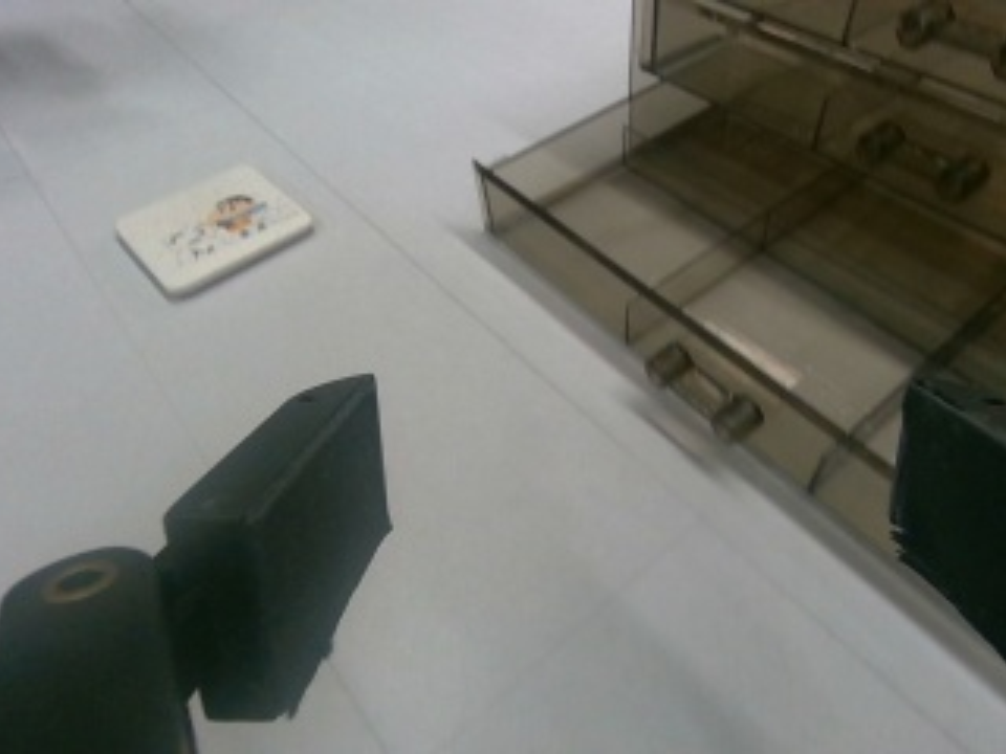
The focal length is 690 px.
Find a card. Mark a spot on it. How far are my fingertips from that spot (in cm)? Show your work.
Where the fingertips would meet: pixel (631, 416), depth ≈ 11.2 cm
Card: pixel (205, 230), depth ≈ 25.4 cm
Ahead = object depth - fingertip depth = 25.4 - 11.2 = 14.2 cm
Right of the fingertips ≈ -14.7 cm
Down from the fingertips ≈ -6.1 cm
Distance = sqrt(ahead^2 + right^2 + down^2) = sqrt(14.2^2 + (-14.7)^2 + (-6.1)^2) = 21.3 cm
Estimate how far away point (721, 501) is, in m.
0.18
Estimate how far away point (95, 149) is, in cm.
30.3
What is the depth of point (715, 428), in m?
0.18
